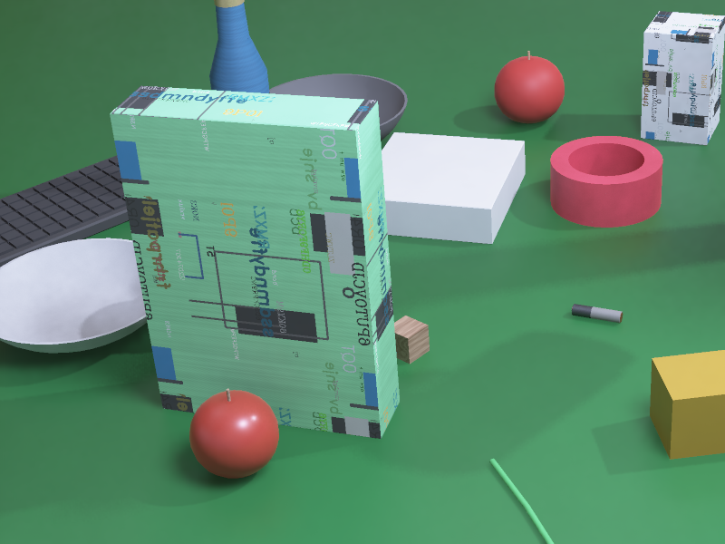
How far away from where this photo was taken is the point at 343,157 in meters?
0.974

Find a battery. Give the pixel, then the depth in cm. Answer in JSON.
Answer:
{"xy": [597, 313], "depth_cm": 121.7}

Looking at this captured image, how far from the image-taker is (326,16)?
195.4cm

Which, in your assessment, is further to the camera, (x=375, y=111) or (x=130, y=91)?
(x=130, y=91)

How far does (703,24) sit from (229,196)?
683 millimetres

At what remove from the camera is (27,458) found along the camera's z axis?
1.109 metres

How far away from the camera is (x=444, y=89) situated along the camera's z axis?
1697 mm

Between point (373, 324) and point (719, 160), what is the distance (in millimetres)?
590

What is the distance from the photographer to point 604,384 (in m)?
1.138

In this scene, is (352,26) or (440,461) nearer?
(440,461)

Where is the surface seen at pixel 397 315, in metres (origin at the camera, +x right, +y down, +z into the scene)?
(0.032, 0.040, 1.253)

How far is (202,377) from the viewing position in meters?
1.122

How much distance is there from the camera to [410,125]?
1612 millimetres

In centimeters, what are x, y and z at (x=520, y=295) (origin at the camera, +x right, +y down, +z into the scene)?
(14.6, 2.1, 126.9)

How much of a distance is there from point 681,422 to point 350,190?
1.001 ft

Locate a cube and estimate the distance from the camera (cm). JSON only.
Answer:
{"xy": [410, 339], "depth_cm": 117.5}

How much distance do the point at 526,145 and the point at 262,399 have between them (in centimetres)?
59.5

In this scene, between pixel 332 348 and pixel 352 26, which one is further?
pixel 352 26

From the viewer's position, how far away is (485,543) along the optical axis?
38.67 inches
